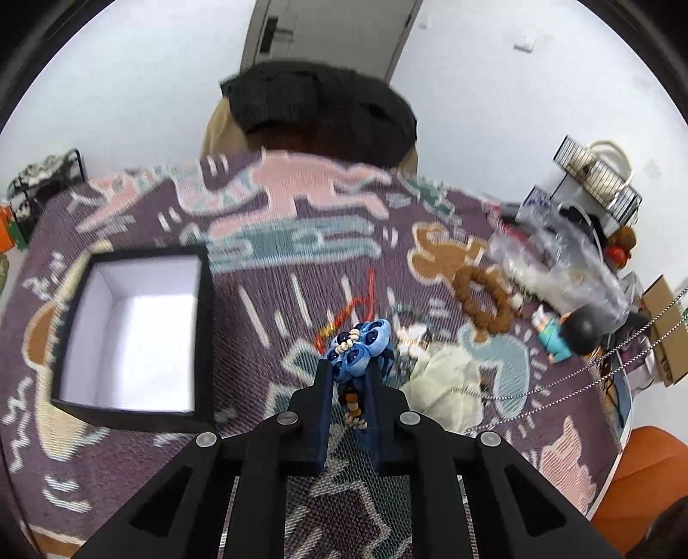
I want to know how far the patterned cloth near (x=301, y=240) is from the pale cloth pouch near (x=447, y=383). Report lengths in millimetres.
198

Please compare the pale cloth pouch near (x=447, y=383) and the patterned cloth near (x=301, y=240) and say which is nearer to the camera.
pale cloth pouch

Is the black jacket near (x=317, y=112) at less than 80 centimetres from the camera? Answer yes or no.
yes

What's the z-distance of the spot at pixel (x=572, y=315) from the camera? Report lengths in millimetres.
240

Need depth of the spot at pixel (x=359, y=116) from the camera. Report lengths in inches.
19.4

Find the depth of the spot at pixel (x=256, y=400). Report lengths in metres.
0.165

